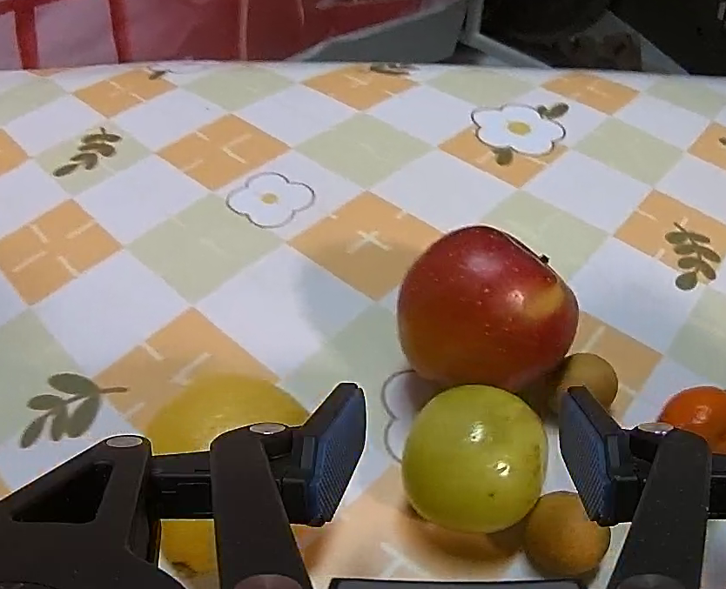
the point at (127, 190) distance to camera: 0.324 meters
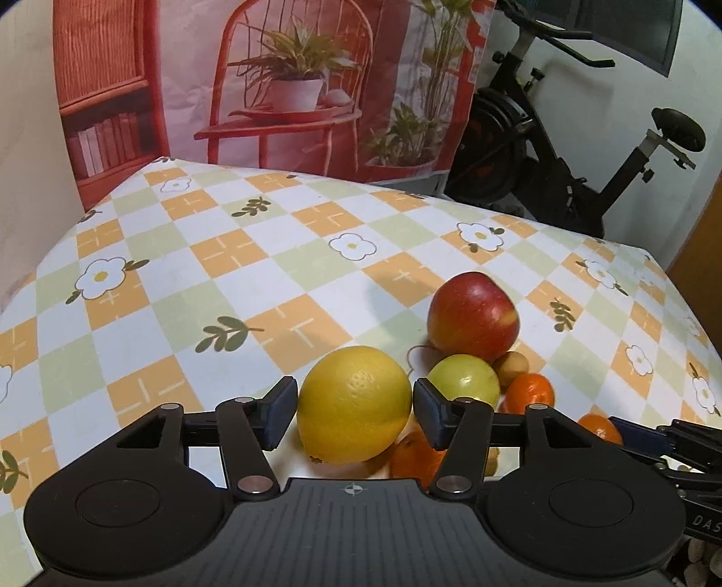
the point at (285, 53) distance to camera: 0.577 meters
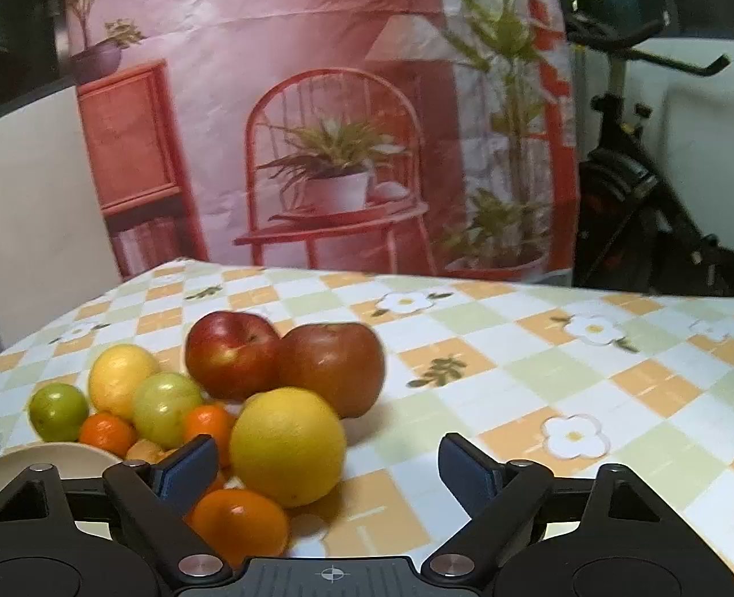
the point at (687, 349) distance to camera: 0.271 meters
